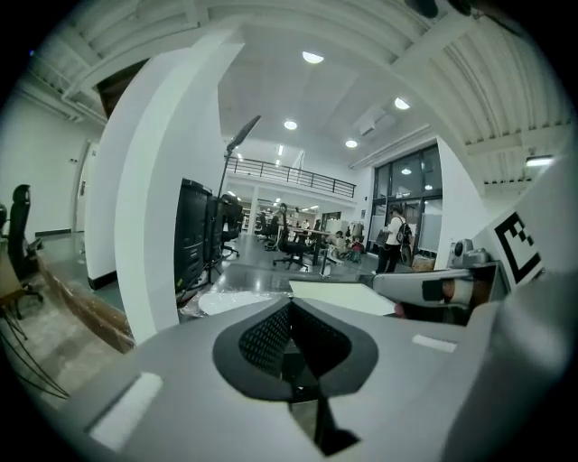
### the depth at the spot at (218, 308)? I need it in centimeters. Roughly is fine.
26 centimeters

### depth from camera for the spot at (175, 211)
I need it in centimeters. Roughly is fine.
61 centimeters

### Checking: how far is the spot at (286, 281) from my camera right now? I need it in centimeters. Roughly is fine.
57 centimeters

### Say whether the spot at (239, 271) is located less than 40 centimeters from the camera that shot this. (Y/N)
N

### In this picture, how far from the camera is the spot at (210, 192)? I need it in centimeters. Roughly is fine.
117 centimeters

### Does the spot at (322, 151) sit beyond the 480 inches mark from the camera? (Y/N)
N

